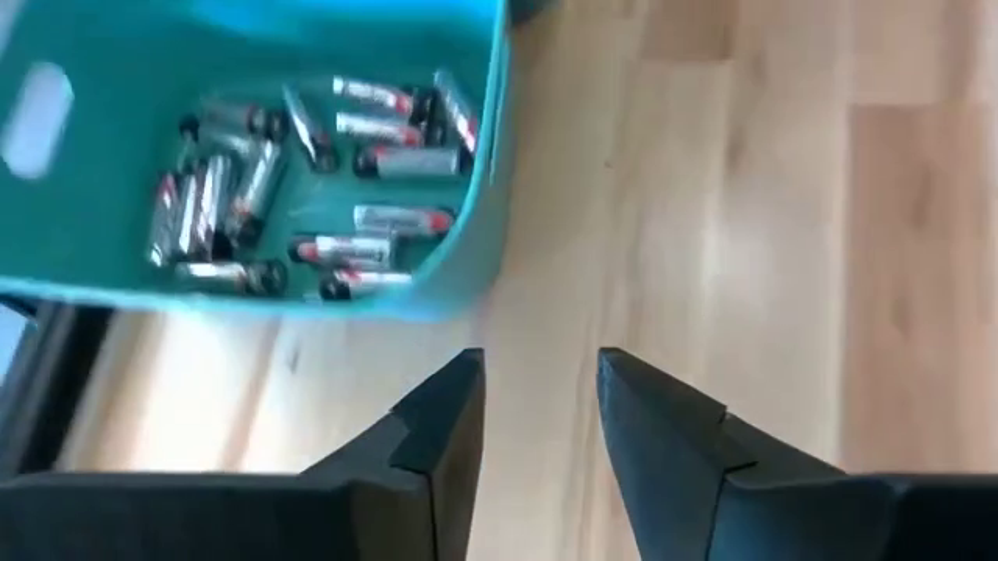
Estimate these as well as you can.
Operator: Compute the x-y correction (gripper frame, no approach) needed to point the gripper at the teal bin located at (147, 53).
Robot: 179 millimetres to the left, 77 millimetres up.
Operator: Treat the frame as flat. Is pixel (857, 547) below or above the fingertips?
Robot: Below.
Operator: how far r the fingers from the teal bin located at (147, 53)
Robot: About 253 millimetres.
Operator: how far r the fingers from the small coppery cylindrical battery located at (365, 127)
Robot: About 181 millimetres.
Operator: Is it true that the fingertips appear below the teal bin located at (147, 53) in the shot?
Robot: Yes.
